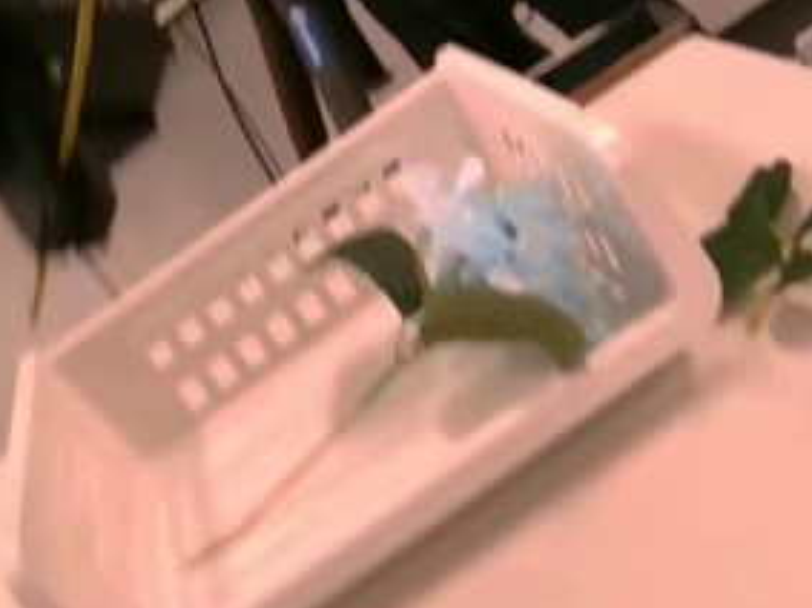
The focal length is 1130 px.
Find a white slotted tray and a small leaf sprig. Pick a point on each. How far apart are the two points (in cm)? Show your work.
White slotted tray: at (127, 454), depth ≈ 76.2 cm
Small leaf sprig: at (764, 245), depth ≈ 57.1 cm
Difference across the image ≈ 37.7 cm
Depth difference = 76.2 − 57.1 = 19.1 cm
Total distance = √(difference across the image² + depth difference²) = √(37.7² + 19.1²) = 42.3 cm
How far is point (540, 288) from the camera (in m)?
0.531
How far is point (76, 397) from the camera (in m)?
0.761
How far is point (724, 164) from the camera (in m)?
0.667
